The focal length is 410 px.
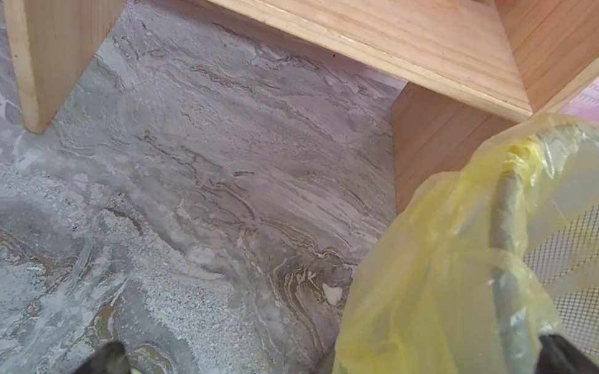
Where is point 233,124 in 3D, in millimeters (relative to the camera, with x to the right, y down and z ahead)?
(-73, -70, 478)

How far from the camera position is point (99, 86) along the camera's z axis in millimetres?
443

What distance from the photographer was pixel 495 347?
134 mm

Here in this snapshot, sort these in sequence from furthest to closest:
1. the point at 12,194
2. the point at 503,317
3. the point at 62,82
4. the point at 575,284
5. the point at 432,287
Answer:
the point at 62,82 > the point at 12,194 > the point at 575,284 > the point at 432,287 > the point at 503,317

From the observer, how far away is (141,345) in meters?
0.35

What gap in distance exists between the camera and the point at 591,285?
0.29 m

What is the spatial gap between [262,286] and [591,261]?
26.7cm

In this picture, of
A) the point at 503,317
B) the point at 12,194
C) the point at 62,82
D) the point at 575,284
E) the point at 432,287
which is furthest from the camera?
the point at 62,82

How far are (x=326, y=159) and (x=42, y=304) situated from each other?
0.968 ft

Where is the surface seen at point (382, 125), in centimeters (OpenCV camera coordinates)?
(11.7, -8.2, 56.4)

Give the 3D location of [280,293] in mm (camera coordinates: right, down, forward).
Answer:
(-16, 89, 405)

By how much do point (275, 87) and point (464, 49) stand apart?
0.27 metres

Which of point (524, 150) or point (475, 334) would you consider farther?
point (524, 150)

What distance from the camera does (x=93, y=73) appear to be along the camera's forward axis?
448 millimetres

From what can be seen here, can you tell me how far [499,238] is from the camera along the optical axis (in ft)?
0.50

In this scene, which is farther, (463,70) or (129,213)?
(129,213)

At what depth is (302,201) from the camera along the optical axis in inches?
18.12

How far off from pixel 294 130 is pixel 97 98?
211 millimetres

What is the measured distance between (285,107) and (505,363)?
421mm

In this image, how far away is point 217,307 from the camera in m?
0.38

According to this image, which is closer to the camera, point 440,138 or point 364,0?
point 364,0

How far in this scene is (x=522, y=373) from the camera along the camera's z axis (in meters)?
0.13

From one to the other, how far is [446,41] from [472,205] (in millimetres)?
188
